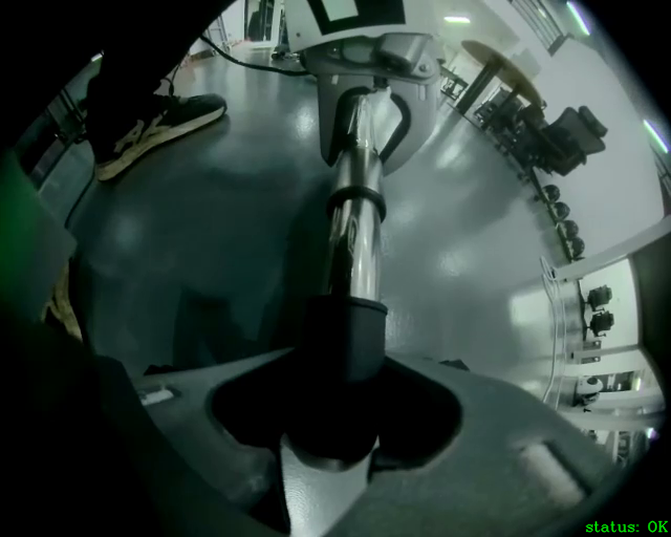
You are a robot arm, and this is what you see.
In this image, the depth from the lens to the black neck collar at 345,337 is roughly 69mm.
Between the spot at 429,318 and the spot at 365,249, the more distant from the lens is the spot at 429,318.
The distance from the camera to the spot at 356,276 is 84mm.
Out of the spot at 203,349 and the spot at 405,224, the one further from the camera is the spot at 405,224.
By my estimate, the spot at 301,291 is 147mm from the camera.
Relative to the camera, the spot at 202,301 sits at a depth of 125mm.
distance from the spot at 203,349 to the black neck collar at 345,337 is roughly 145mm
